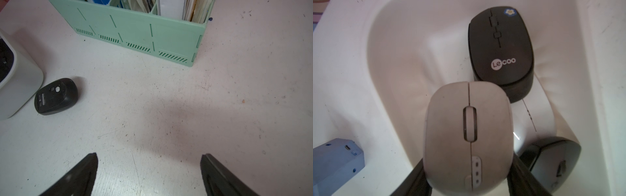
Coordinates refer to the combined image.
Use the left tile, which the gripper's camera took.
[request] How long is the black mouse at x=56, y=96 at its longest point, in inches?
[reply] 4 inches
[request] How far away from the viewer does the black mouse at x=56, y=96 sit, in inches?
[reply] 9 inches
